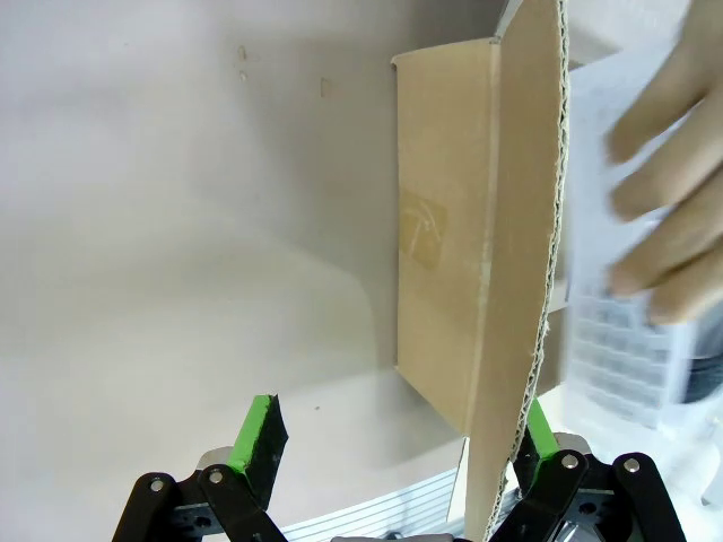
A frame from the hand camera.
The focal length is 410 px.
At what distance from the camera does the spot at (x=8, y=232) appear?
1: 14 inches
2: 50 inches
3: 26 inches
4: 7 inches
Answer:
4
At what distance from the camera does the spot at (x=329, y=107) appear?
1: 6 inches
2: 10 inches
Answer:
2
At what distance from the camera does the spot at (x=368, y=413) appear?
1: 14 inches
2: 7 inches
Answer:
1
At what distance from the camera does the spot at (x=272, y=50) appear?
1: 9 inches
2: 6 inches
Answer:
1
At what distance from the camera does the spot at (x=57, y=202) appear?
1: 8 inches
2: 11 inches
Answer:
1
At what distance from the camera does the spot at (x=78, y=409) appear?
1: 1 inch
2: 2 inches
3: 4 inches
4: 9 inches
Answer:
4
